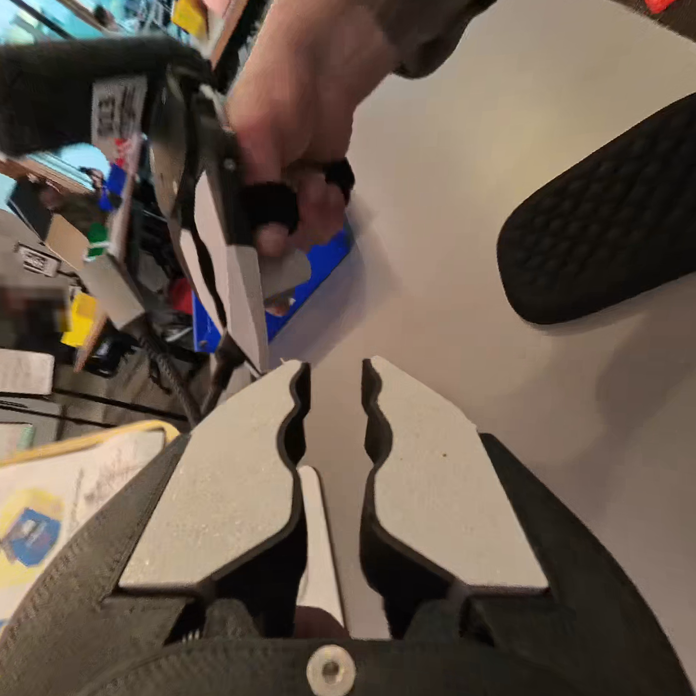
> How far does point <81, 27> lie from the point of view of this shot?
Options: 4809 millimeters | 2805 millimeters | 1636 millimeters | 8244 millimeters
4809 millimeters
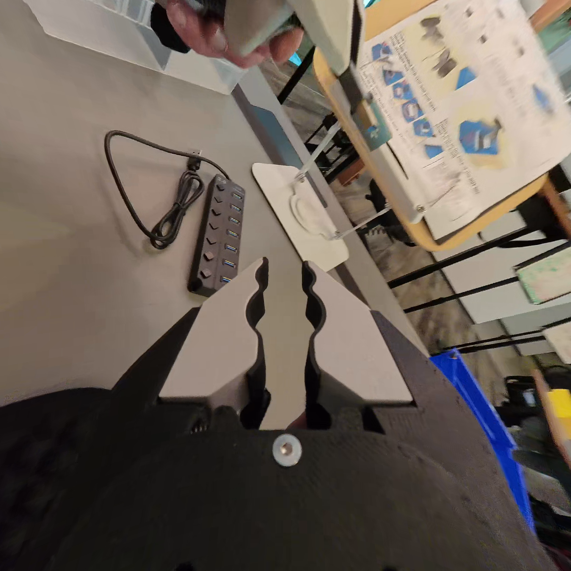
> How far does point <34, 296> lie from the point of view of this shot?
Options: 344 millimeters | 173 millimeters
173 millimeters
